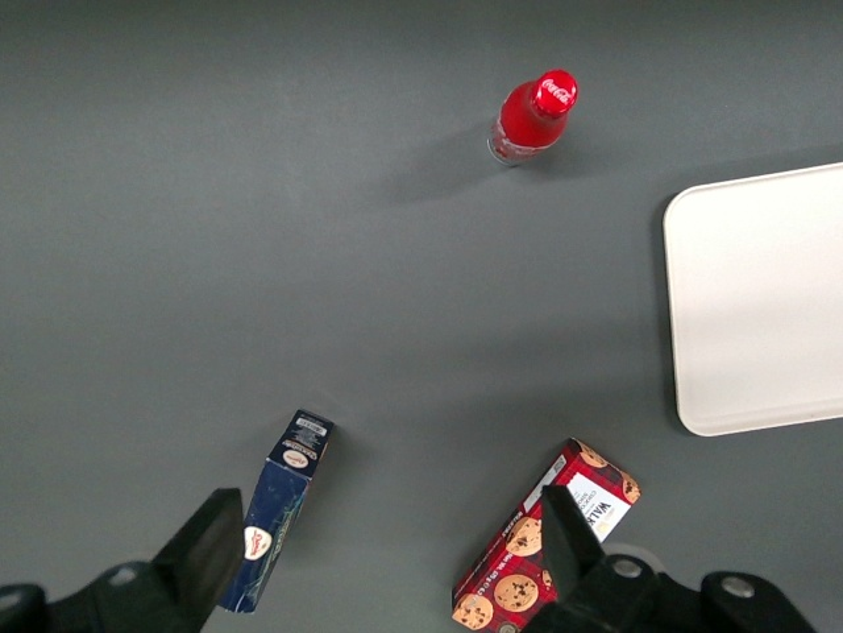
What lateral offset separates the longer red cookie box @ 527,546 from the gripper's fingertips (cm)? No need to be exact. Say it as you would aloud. Right: twelve centimetres
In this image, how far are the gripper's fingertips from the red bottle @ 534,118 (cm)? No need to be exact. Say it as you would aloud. Twenty-eight centimetres
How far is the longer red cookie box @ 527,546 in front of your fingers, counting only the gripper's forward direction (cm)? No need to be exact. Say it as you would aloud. Thirty-four centimetres
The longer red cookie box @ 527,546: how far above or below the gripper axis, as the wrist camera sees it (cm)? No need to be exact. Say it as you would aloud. Down: twenty-four centimetres
